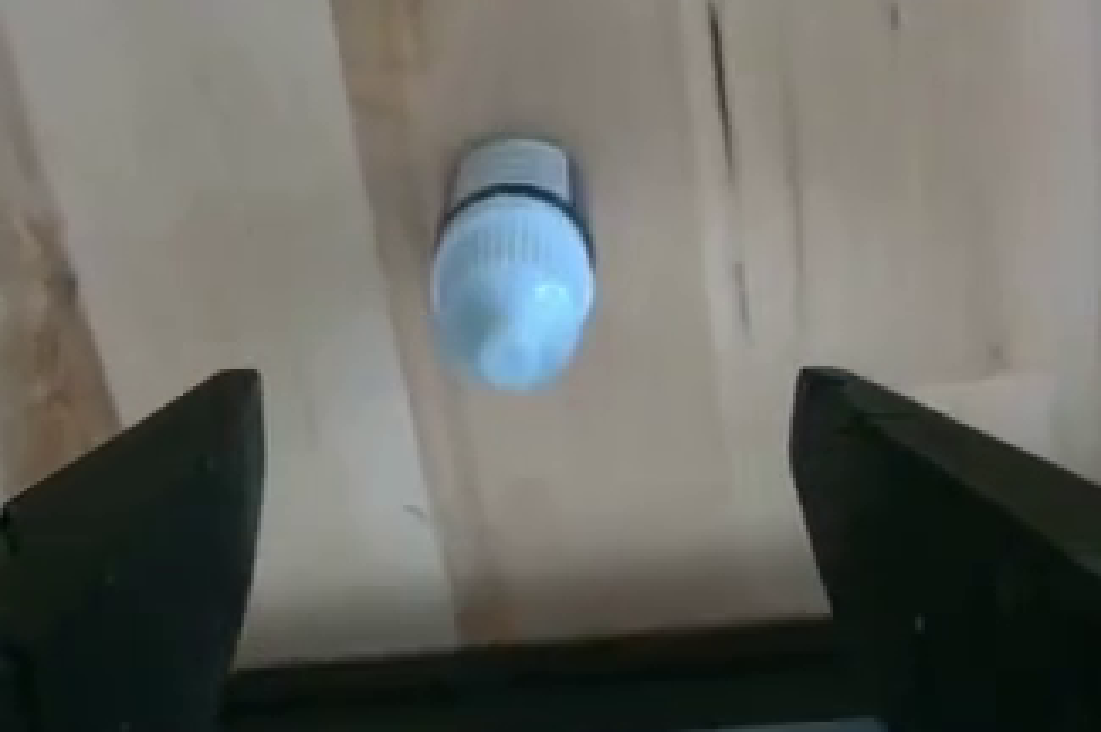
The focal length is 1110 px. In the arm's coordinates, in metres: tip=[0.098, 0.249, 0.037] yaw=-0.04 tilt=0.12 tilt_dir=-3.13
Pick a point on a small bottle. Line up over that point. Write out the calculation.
Small bottle: pixel (509, 262)
Spot straight below the gripper: (566, 270)
Gap right in the image ~ -0.005 m
Gap up in the image ~ 0.015 m
Image right, in the arm's axes = (cos(yaw), sin(yaw)) = (cos(-0.04), sin(-0.04)) = (0.999, -0.040)
Image up, in the arm's axes = (-sin(yaw), cos(yaw)) = (0.040, 0.999)
Move = gap right * image right + gap up * image up = -0.005 * (0.999, -0.040) + 0.015 * (0.040, 0.999) = (-0.004, 0.015) m
New position = tip + move = (0.098, 0.249) + (-0.004, 0.015) = (0.094, 0.264) m
Length of the move = sqrt((-0.004)**2 + 0.015**2) = 0.016 m
Lined up before the move (within 0.02 m)? 0.016 < 0.02, so yes
